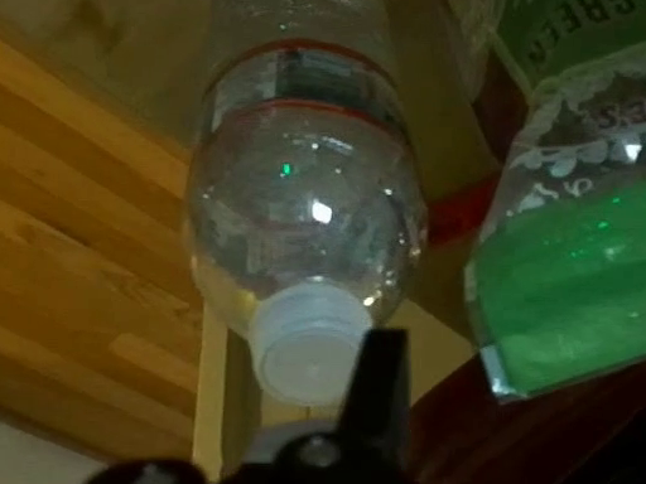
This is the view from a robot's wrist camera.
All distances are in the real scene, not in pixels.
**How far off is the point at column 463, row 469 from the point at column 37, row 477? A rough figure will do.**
Around 1571 mm.

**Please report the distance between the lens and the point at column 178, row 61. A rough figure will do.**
The camera is 379 mm from the point at column 178, row 61.

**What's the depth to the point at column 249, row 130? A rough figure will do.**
About 236 mm from the camera.

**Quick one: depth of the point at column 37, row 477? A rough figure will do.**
About 1747 mm.

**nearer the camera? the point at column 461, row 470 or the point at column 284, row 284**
The point at column 284, row 284 is nearer.

